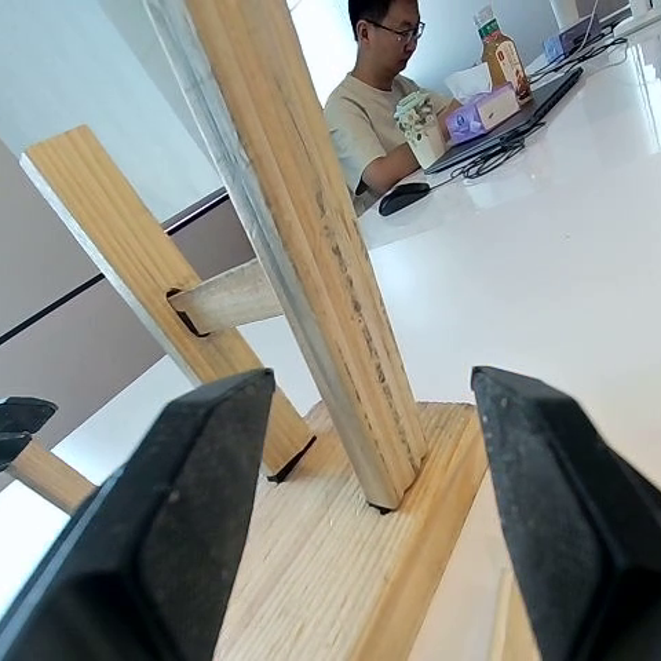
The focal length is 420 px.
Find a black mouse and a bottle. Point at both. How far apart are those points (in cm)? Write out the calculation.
Black mouse: pixel (402, 196), depth ≈ 79.2 cm
Bottle: pixel (500, 54), depth ≈ 81.2 cm
Difference in the image plane ≈ 34.0 cm
Depth difference = 81.2 - 79.2 = 2.0 cm
Total distance = sqrt(difference in the image plane^2 + depth difference^2) = sqrt(34.0^2 + 2.0^2) = 34.1 cm
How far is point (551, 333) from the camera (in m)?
0.25
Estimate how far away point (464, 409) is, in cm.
21.3
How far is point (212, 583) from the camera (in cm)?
7.1
